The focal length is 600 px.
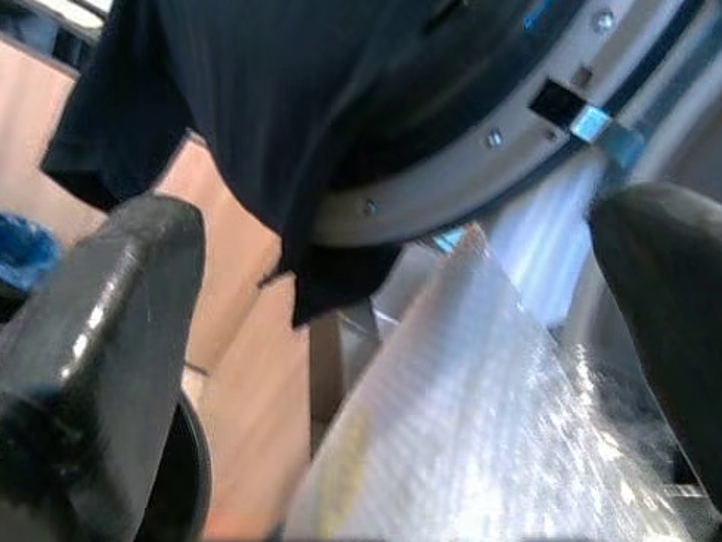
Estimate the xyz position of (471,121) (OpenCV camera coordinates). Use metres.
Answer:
(0.060, -0.081, 0.322)

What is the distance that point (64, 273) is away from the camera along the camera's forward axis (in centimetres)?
6.8

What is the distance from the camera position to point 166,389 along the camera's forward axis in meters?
0.080

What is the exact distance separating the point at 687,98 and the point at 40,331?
0.289 m

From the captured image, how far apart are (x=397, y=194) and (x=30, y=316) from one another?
28.9 centimetres

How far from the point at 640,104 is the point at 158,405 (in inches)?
10.82

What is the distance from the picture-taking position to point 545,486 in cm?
20.8

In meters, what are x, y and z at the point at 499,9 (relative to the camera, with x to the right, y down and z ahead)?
(0.069, -0.130, 0.293)

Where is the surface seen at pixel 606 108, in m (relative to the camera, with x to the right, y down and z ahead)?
(0.116, -0.077, 0.284)

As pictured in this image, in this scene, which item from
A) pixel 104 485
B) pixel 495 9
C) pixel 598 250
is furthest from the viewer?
pixel 495 9

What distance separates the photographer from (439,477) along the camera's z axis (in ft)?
0.824

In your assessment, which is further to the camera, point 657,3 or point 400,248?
point 400,248

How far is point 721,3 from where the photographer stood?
0.858 feet

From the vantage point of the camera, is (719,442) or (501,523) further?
(501,523)

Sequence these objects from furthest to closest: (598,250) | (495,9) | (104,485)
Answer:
(495,9)
(598,250)
(104,485)

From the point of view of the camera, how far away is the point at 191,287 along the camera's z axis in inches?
3.38

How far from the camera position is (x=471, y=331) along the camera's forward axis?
1.026ft

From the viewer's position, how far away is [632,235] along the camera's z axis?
0.302 feet

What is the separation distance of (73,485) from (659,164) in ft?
0.933

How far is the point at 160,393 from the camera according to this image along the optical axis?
0.252ft

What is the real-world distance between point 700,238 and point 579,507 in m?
0.144

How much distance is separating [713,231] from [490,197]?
247 millimetres

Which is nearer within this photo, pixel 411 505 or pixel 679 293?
pixel 679 293
